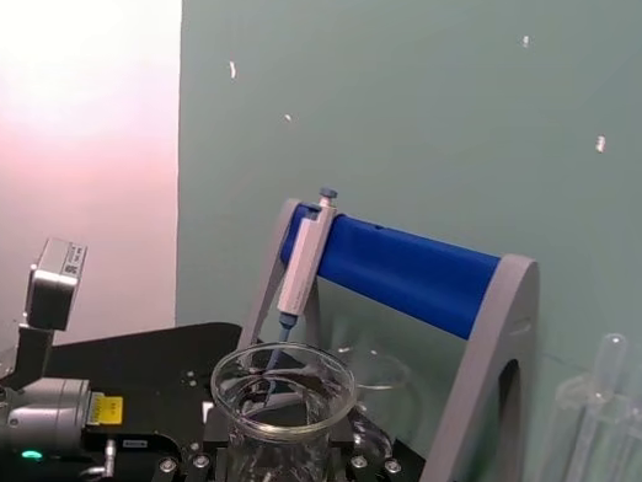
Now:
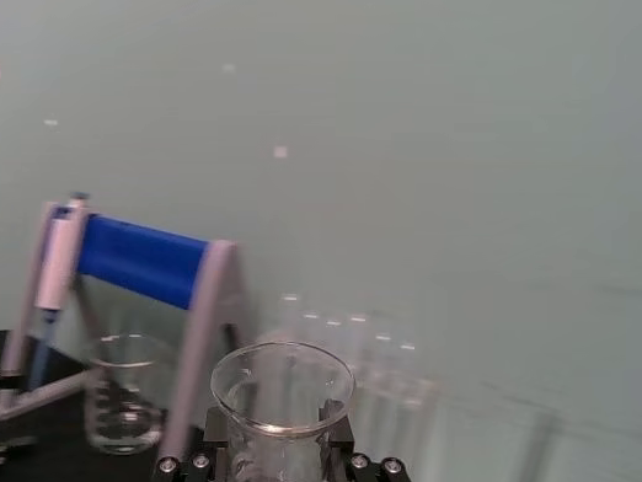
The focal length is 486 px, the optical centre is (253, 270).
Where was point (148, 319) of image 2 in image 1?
[381, 333]
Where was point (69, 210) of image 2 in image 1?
[316, 209]
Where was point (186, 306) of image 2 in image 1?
[464, 333]
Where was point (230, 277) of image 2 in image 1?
[526, 302]
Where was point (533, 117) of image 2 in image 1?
out of view
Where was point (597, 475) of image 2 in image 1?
out of view
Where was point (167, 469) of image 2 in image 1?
on the gripper
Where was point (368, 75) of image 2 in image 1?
out of view
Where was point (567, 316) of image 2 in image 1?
out of view
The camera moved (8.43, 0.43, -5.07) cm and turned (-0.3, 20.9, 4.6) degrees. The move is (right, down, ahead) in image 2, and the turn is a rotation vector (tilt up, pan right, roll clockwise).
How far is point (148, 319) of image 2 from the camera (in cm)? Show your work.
Same point in image 1: (381, 333)
Lens distortion: small
Corrected for the turn = (381, 333) rotated by (0.3, -20.9, -4.6) degrees = (205, 325)
Disparity in x = 205 - 148 = 57 px
Pixels from centre = 205 - 253 = -48 px
Depth = (focal length × move right - pixels from centre × move ahead) / disparity = (486 × 8.43 - (-48) × (-5.07)) / 57 = (4096.98 - 243.36) / 57 = 3853.62 / 57 = 67.6 cm
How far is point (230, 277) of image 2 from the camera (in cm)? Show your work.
Same point in image 1: (526, 302)
Lens distortion: small
Corrected for the turn = (526, 302) rotated by (0.3, -20.9, -4.6) degrees = (326, 283)
Disparity in x = 326 - 230 = 96 px
Pixels from centre = 326 - 253 = 73 px
Depth = (focal length × move right - pixels from centre × move ahead) / disparity = (486 × 8.43 - 73 × (-5.07)) / 96 = (4096.98 - (-370.11)) / 96 = 4467.09 / 96 = 46.5 cm
